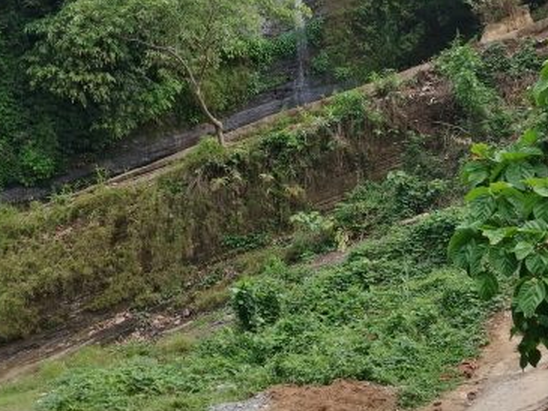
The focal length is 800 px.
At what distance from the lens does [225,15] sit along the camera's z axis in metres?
14.2

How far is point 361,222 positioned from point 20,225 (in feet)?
19.6

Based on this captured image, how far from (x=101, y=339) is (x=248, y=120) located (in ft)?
26.6

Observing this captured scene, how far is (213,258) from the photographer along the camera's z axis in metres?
14.4

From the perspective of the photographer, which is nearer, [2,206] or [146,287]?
[146,287]

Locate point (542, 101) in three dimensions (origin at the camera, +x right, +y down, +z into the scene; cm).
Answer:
(148, -57, 427)

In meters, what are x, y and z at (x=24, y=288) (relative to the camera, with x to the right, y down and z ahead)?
(-4.03, 1.33, 13.62)

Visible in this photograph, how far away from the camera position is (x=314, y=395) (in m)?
7.75

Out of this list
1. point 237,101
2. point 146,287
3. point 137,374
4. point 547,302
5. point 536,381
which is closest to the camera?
point 547,302

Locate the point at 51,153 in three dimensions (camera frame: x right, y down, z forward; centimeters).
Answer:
(-487, -117, 1806)

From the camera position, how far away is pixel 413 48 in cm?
1991

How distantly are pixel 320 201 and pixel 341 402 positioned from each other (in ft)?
25.1

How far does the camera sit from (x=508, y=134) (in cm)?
1375

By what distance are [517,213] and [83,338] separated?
34.0 ft

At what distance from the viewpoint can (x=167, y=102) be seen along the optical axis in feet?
57.6

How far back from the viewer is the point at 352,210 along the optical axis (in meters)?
13.7

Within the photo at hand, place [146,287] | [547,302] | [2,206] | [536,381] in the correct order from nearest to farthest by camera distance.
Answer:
[547,302] < [536,381] < [146,287] < [2,206]

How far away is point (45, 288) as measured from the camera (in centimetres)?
1373

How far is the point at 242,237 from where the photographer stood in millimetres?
14561

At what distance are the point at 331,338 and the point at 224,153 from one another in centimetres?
649

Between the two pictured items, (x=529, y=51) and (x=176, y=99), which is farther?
(x=176, y=99)

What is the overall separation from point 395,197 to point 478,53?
4.03 metres
